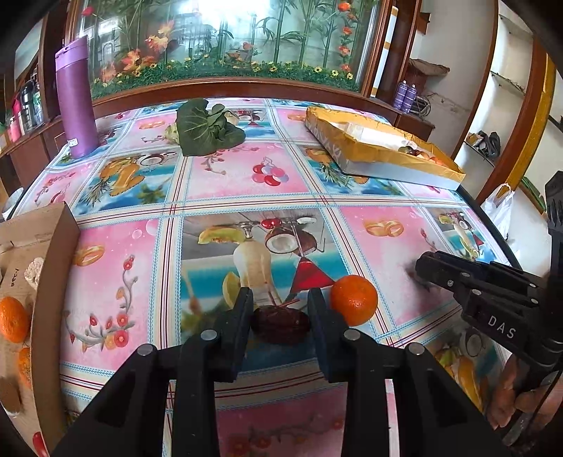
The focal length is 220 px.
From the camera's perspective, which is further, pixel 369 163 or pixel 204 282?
pixel 369 163

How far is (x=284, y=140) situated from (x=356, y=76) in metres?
1.227

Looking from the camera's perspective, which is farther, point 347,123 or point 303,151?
point 347,123

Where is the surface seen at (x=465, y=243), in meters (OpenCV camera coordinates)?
(0.252, 0.009, 0.216)

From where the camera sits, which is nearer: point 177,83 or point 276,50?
point 177,83

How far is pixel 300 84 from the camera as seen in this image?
0.967m

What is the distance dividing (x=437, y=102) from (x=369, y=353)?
1838 millimetres

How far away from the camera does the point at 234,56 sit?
2.749 ft

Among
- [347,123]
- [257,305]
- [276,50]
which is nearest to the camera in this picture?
[257,305]

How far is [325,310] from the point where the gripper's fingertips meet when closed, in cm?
3.9

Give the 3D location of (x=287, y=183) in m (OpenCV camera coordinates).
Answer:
(0.007, -0.056, 0.226)

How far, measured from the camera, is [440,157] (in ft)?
1.158

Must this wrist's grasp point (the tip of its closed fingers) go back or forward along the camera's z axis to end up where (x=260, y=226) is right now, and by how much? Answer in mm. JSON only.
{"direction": "forward", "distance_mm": 47}

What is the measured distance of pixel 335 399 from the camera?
96 millimetres

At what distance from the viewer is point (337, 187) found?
237 mm

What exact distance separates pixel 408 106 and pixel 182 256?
1552mm

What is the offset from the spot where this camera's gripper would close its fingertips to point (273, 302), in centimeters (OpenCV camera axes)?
(-0.4, 0.8, 0.6)

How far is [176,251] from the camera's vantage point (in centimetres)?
14.9

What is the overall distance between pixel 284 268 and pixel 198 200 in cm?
10.4

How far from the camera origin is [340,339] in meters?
0.079

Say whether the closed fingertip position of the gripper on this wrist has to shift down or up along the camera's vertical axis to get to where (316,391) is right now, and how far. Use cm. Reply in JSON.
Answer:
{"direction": "down", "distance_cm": 5.4}

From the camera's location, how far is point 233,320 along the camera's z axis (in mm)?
86

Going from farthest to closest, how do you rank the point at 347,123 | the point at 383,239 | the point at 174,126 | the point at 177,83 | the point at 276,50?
the point at 276,50, the point at 177,83, the point at 347,123, the point at 174,126, the point at 383,239

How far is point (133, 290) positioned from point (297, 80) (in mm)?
1292

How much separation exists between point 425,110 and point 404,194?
1.541m

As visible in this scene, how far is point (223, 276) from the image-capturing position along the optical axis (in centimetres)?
14.3

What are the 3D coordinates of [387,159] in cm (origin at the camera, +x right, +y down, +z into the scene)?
(13.8, -9.9, 24.0)
